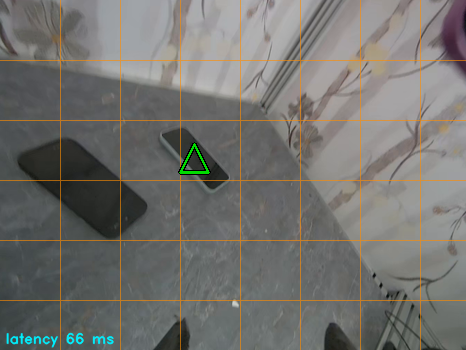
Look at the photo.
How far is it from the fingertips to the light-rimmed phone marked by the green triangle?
It's 41.3 centimetres.

